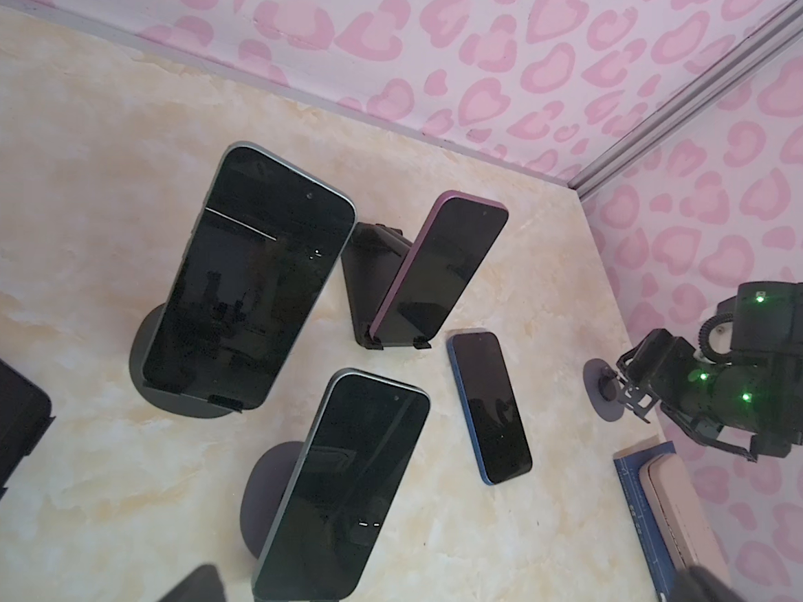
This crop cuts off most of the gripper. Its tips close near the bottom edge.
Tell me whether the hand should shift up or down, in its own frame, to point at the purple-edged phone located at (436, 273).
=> down
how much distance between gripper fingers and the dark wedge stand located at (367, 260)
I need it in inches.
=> 15.0
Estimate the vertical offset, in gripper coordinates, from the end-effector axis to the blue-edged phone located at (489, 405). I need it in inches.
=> 7.6 down
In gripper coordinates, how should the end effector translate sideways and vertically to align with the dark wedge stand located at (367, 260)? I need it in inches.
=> 2.8 to the left and 2.3 down
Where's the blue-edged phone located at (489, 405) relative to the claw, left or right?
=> right
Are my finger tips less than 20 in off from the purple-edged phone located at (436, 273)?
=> Yes
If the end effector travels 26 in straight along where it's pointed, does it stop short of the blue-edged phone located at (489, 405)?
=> No
